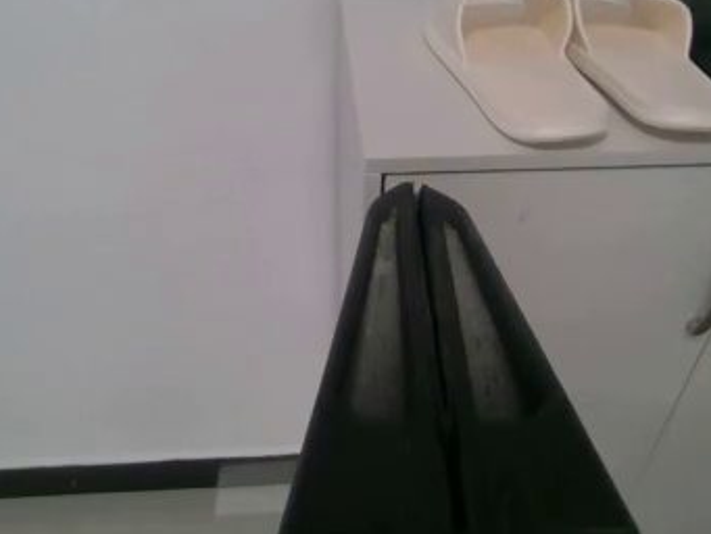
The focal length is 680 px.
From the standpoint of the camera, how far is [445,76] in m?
0.40

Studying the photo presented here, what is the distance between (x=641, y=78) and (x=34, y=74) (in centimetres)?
46.5

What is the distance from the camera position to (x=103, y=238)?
0.67m

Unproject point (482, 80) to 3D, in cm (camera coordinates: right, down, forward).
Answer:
(7.0, -10.3, 37.2)

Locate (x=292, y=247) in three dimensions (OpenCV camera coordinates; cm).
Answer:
(-6.4, -2.1, 69.3)

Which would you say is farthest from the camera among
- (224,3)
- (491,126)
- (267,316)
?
(267,316)

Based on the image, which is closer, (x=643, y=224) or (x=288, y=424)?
(x=643, y=224)

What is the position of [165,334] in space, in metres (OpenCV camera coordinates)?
(-0.209, 0.074, 0.754)

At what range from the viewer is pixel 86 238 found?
66.5cm

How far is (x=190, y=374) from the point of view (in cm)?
80.1

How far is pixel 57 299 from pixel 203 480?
345 millimetres

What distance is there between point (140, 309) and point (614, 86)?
0.54 meters

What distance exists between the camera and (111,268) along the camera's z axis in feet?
2.27

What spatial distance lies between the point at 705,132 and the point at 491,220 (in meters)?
0.13

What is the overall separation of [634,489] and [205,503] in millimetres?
567

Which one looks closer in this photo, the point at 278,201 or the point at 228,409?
the point at 278,201

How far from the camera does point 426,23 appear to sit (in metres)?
0.44

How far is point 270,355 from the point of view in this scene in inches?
31.19

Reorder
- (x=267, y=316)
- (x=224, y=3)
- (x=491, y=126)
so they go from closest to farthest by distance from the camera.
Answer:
(x=491, y=126), (x=224, y=3), (x=267, y=316)

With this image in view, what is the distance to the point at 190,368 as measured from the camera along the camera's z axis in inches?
31.22

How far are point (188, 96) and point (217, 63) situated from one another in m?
0.04

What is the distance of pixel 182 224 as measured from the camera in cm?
66.2

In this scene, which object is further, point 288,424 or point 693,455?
point 288,424
